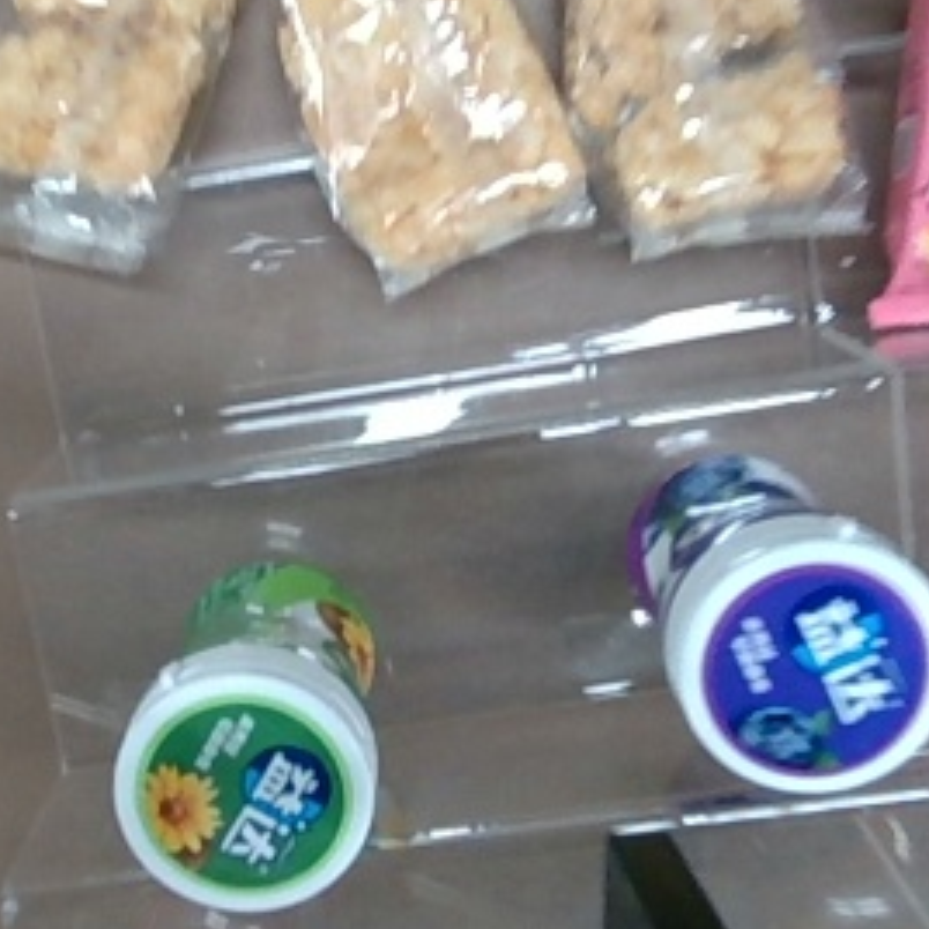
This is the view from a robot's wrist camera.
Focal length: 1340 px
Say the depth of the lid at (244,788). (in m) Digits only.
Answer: 0.278
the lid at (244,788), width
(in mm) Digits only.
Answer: 55
